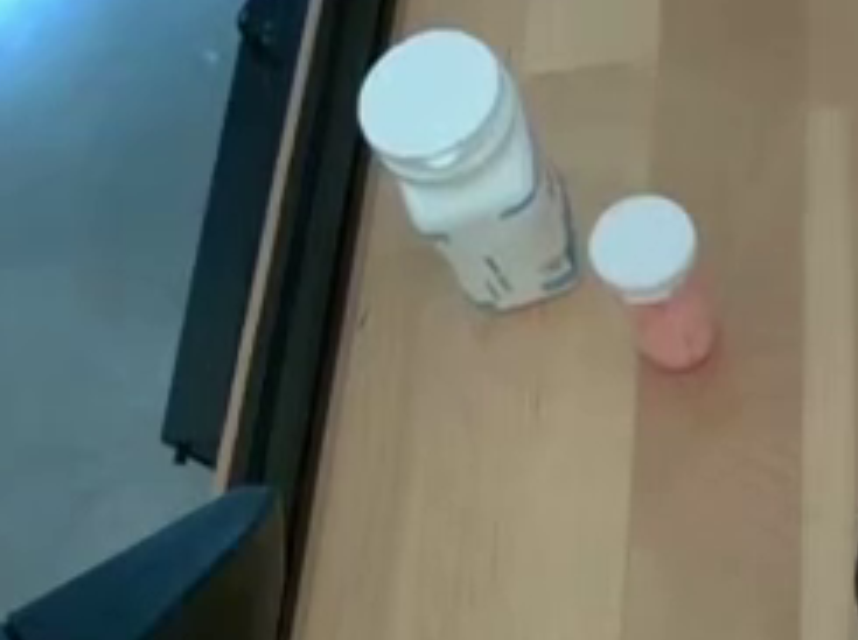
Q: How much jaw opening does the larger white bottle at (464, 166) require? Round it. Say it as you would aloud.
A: Four centimetres
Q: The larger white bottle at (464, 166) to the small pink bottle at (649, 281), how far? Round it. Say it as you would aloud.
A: Six centimetres
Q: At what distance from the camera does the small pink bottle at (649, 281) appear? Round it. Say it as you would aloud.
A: Twenty-eight centimetres
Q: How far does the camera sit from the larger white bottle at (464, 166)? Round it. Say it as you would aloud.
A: Twenty-nine centimetres
